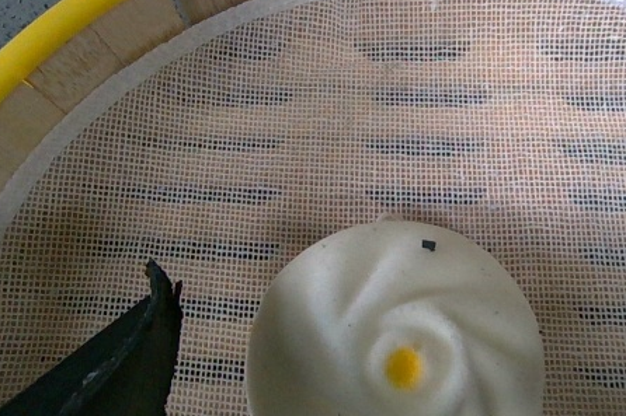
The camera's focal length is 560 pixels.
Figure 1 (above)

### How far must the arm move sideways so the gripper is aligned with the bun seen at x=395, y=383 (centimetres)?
Left 0.3 cm.

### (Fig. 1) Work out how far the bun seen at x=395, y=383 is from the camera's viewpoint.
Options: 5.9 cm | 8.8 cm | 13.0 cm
8.8 cm

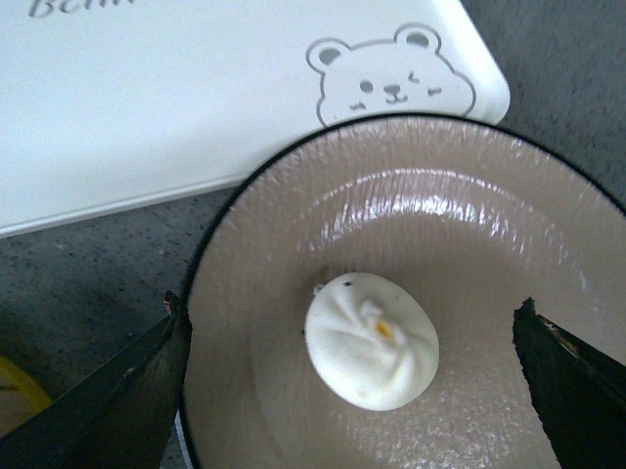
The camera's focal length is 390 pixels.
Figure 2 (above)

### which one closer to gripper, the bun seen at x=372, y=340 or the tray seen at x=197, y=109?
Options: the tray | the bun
the bun

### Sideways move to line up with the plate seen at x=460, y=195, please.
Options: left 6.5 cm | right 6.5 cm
right 6.5 cm

